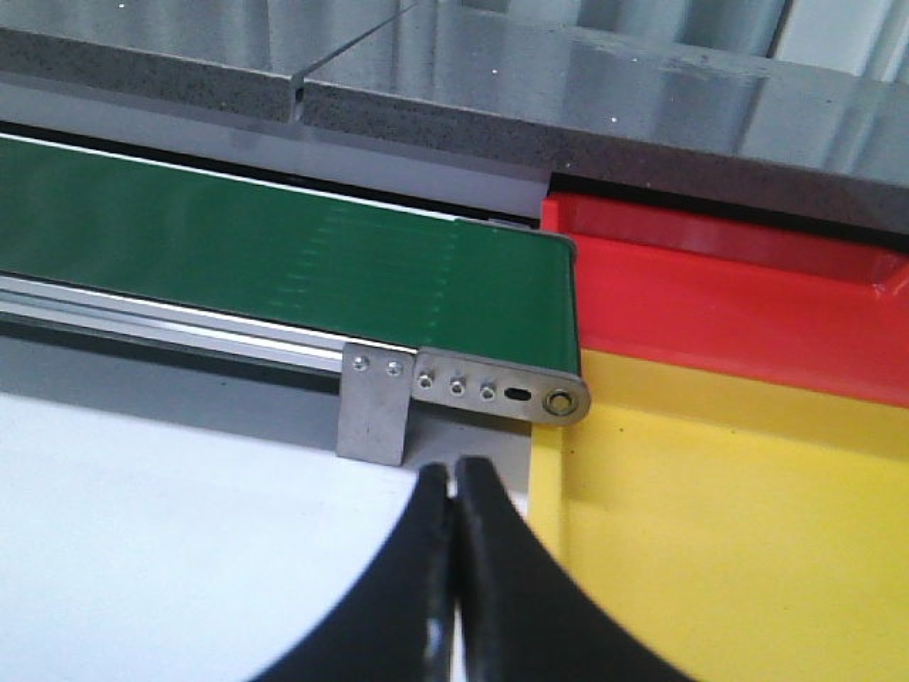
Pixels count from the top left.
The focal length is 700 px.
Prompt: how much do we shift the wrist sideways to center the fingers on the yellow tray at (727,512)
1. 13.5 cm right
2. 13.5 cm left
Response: 1

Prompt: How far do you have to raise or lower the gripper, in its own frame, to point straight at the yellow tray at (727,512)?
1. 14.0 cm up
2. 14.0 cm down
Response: 2

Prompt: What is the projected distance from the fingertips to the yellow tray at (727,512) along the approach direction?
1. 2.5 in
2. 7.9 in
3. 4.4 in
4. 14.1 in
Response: 2

